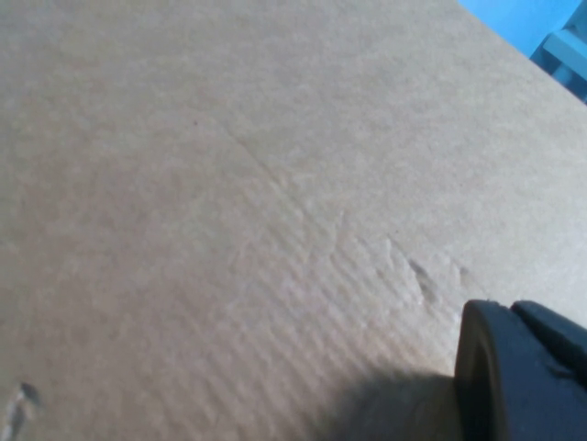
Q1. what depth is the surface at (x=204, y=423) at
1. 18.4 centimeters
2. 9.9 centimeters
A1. 2

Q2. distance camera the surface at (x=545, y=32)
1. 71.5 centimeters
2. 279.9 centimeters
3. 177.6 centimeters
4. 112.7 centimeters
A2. 4

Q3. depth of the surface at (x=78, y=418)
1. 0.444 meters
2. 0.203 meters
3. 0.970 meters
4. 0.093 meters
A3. 4

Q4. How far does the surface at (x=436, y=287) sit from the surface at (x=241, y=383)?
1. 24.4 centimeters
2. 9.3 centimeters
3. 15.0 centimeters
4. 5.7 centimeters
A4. 4

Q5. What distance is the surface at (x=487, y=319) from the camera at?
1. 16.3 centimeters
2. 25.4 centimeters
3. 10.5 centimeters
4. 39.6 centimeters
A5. 3

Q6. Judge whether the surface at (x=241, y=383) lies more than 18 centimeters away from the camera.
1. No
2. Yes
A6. 1

